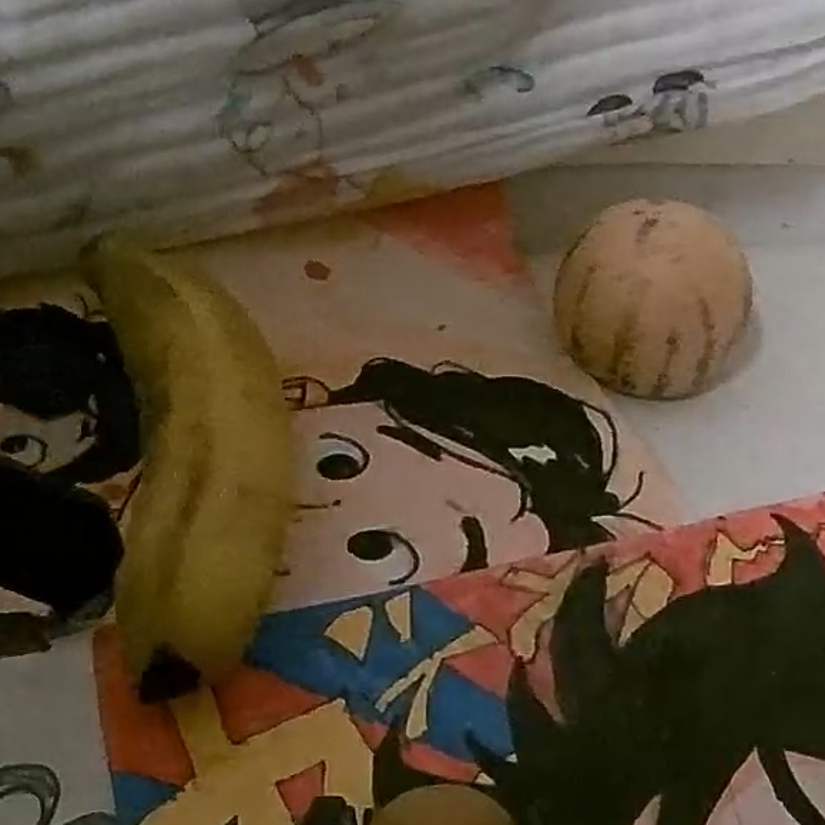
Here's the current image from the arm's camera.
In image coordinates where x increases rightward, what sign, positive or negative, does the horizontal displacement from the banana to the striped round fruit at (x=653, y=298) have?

positive

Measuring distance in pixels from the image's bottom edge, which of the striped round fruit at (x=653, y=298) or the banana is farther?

the striped round fruit

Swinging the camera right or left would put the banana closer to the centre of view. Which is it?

left

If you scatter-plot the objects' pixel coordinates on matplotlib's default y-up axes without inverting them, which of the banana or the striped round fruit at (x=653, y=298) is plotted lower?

the striped round fruit

